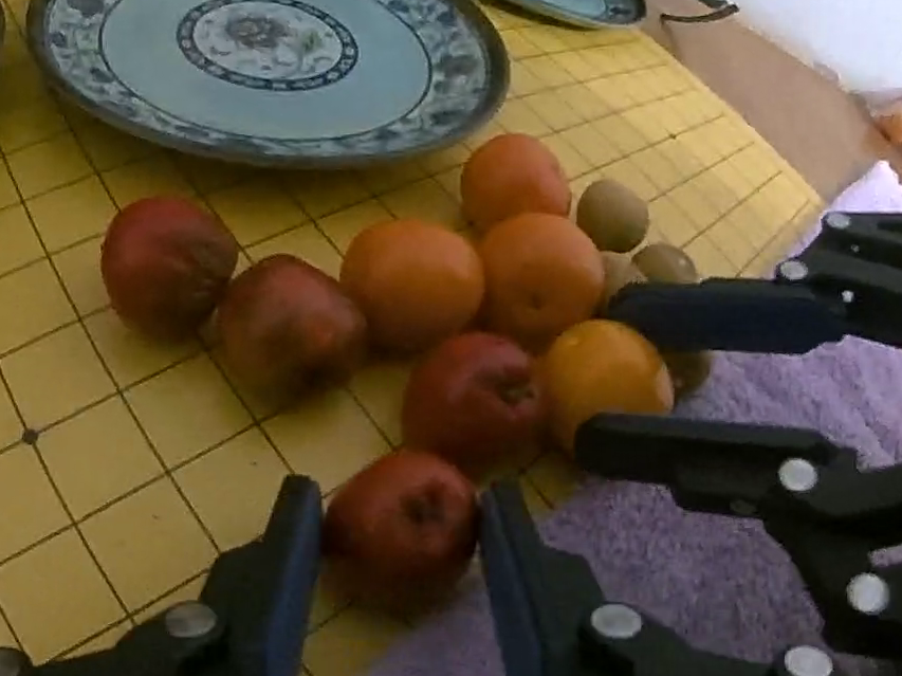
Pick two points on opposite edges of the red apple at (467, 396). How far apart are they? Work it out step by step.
Physical span ≈ 3.1 cm
Edge pixels: (413, 370), (542, 433)
Apparent span = √((542 - 413)² + (433 - 370)²) = 144 px
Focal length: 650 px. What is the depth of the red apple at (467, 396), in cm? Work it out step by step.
Depth = focal length · physical span / apparent span = 650 · 3.1 / 144 = 14.0 cm
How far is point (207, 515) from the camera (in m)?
0.129
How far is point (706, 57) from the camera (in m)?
0.375
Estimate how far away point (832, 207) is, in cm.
29.7
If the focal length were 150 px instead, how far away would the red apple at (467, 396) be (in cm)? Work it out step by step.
Depth = focal length · physical span / apparent span = 150 · 3.1 / 144 = 3.2 cm
